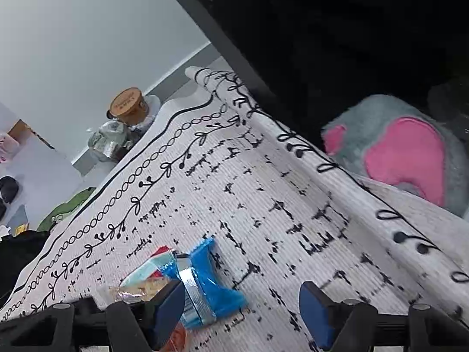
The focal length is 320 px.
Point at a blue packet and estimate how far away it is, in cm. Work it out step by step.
Location: (208, 303)
Endpoints: (184, 255), (217, 318)
Size in the image = √((217 − 184)² + (318 − 255)²) = 71 px
True size ≈ 4.6 cm
Distance from the camera = focal length × true size ÷ size in the image = 320 × 4.6 ÷ 71 = 20.7 cm
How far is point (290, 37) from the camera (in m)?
0.177
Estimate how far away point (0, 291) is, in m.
0.828
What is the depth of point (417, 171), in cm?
15.8
